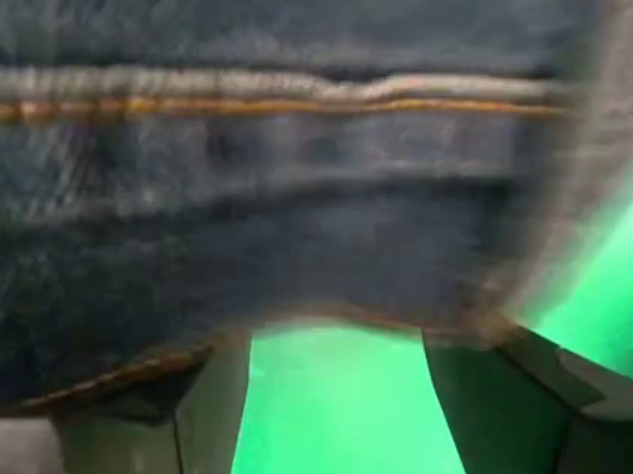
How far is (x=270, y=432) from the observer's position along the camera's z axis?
0.133 m

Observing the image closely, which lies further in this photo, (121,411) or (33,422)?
(121,411)

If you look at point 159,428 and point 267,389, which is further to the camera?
point 267,389

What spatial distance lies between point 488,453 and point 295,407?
0.064 metres

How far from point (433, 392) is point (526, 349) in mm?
79

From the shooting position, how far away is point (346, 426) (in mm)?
142

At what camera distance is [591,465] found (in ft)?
0.188

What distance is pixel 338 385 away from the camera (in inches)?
5.32

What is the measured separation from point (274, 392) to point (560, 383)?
80mm

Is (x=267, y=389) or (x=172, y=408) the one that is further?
(x=267, y=389)

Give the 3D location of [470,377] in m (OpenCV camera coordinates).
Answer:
(0.027, 0.024, 0.085)

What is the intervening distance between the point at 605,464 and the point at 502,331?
30 mm

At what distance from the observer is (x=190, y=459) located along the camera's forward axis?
0.062 metres

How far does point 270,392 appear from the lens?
128 mm

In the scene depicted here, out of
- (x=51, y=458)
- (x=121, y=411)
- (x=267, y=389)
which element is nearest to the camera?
(x=51, y=458)

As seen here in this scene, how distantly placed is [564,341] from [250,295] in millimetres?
111

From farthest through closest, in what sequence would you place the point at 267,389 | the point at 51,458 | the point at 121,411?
the point at 267,389, the point at 121,411, the point at 51,458

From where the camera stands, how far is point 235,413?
87 mm

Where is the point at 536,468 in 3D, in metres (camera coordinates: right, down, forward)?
(0.030, 0.032, 0.068)

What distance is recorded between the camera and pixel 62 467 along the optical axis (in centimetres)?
3.4

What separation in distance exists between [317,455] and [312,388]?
0.025 m

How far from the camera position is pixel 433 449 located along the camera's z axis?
15.9cm

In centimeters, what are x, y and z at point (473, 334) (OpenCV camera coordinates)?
(2.7, 1.7, 8.5)
